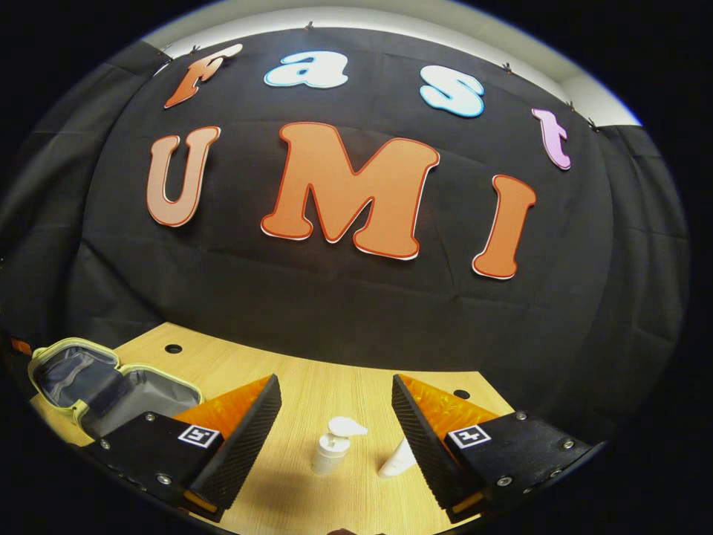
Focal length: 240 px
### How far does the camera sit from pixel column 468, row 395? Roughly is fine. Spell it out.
fifty-four centimetres

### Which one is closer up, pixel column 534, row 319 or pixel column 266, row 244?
pixel column 266, row 244

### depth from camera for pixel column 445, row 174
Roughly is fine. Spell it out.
forty-nine centimetres

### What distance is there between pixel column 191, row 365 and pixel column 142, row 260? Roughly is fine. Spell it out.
forty-one centimetres

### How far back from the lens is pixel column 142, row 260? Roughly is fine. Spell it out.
fifty-two centimetres

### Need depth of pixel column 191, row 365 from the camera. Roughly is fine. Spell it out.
forty-six centimetres

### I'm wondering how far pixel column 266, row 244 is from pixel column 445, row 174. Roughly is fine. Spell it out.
forty-six centimetres

